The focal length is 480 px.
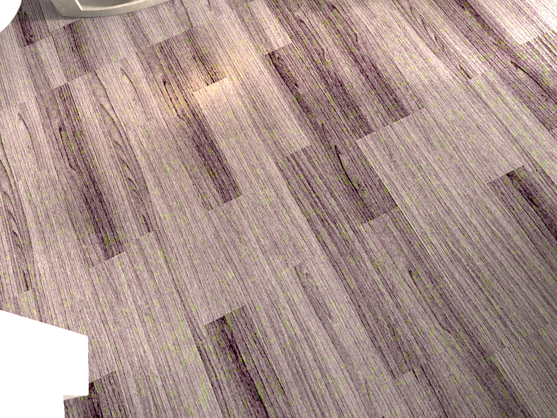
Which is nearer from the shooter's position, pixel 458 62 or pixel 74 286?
pixel 74 286

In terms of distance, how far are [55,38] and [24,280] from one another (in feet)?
2.88

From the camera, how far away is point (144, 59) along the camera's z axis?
5.34 feet

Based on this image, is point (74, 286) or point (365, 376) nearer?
point (365, 376)

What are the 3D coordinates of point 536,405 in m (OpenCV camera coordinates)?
(0.58, 0.48, 1.09)

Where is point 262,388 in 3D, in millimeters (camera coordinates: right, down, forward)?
(-37, 478, 1161)

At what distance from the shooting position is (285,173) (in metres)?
1.39

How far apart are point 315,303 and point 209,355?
0.30m

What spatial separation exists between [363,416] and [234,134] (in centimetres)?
84

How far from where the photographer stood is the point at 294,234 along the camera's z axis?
4.31 feet

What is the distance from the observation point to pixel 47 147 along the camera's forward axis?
152 centimetres

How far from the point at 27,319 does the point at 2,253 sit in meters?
0.49

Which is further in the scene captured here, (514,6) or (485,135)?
(514,6)

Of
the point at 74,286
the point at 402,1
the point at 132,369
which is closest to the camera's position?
the point at 132,369

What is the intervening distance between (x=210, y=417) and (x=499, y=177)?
972 mm

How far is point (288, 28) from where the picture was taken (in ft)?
5.31

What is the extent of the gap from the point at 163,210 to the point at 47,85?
65 cm

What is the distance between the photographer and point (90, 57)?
166 cm

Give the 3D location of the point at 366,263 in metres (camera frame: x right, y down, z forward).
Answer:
(0.23, 0.19, 1.26)

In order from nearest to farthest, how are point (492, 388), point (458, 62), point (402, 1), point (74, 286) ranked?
1. point (492, 388)
2. point (74, 286)
3. point (458, 62)
4. point (402, 1)

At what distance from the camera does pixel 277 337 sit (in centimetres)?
121

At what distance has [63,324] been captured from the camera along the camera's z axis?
128 centimetres

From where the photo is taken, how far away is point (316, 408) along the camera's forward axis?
3.71 feet
